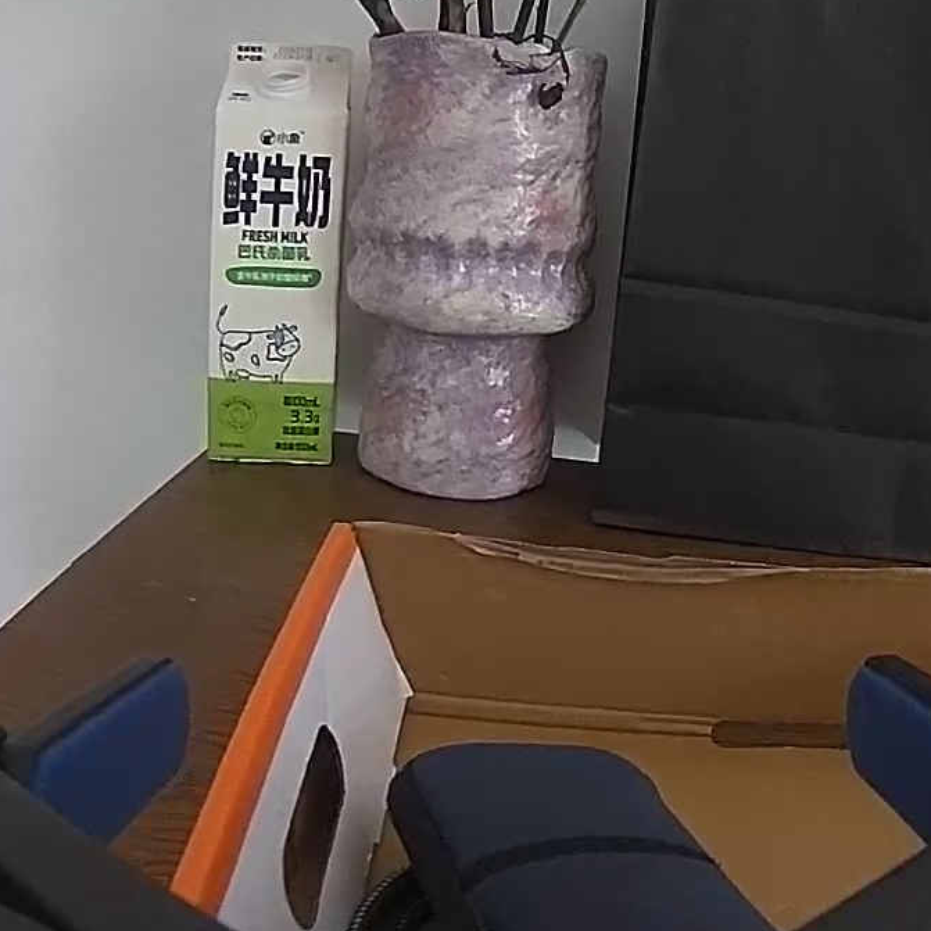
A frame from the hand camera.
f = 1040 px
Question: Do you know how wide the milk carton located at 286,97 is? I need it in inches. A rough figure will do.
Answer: about 3 inches

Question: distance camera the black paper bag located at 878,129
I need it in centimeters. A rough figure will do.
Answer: about 49 centimeters

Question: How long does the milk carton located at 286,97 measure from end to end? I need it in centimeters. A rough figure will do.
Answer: about 23 centimeters

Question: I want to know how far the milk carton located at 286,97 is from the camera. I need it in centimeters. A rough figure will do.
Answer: about 53 centimeters

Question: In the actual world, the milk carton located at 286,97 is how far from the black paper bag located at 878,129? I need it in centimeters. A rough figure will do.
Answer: about 31 centimeters

